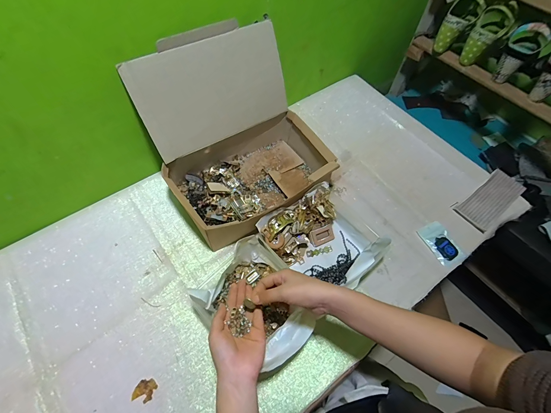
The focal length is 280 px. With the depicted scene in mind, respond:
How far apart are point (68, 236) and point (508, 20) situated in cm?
119.6

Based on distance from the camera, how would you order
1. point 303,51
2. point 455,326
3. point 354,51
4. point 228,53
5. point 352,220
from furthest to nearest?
point 354,51 > point 303,51 > point 352,220 > point 228,53 > point 455,326

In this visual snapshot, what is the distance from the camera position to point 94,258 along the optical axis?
58.0 centimetres

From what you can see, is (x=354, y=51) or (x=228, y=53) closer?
(x=228, y=53)

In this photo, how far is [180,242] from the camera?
613mm

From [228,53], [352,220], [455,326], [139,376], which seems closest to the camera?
[455,326]

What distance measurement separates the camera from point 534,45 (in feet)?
2.349

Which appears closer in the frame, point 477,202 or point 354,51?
point 477,202

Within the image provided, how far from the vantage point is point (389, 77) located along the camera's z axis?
1011mm

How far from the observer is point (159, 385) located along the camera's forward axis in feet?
1.570

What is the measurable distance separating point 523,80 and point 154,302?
3.677ft

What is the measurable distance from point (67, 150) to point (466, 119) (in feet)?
3.937

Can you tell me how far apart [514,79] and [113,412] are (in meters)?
1.253

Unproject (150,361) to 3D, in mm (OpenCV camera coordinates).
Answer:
(-222, 275, 495)

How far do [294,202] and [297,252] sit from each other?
0.364ft

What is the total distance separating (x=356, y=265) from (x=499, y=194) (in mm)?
409

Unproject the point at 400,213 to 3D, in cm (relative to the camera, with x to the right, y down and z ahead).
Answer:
(30.0, 1.6, 67.1)

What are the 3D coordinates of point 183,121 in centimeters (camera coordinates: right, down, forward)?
(-18.7, -17.2, 56.6)

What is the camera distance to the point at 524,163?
87.2 cm

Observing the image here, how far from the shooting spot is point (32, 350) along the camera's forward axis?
0.494 meters

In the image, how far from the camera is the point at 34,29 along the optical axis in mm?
388

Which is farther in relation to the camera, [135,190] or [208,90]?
[135,190]

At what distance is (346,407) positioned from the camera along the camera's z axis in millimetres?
414
